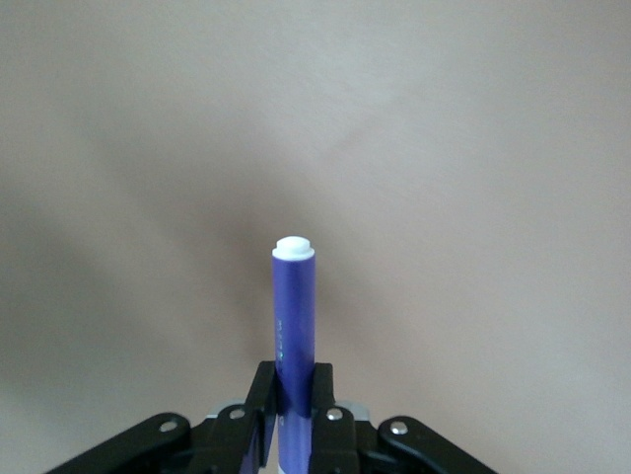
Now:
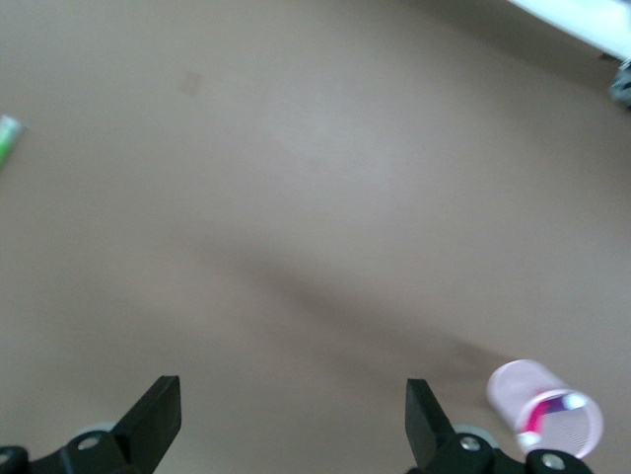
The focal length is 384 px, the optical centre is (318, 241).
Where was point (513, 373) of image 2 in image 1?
out of view
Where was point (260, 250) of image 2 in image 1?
[350, 301]
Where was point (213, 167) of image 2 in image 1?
[332, 130]
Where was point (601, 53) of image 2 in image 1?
out of view
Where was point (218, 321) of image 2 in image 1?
[232, 381]
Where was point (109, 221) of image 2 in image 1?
[98, 147]
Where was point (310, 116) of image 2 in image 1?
[540, 115]
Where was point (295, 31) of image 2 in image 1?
out of view
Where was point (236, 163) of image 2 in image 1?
[375, 141]
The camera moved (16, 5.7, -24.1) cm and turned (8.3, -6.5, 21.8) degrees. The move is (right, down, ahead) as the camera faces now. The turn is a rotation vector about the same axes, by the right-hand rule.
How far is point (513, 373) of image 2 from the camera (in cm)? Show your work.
In image 1: out of view, so can't triangulate
Depth by eye ≈ 50.2 cm
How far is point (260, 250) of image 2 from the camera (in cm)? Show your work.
In image 1: (350, 301)
Lens distortion: small
Without the rotation = (350, 301) rotated by (-8.3, 6.5, -21.8) degrees = (427, 334)
Parallax in x = 427 - 260 = 167 px
Pixels from centre = 427 - 318 = 109 px
Depth = (focal length * move right - pixels from centre * move ahead) / parallax = (384 * 16 - 109 * (-24.1)) / 167 = (6144 - (-2626.9)) / 167 = 8770.9 / 167 = 52.5 cm
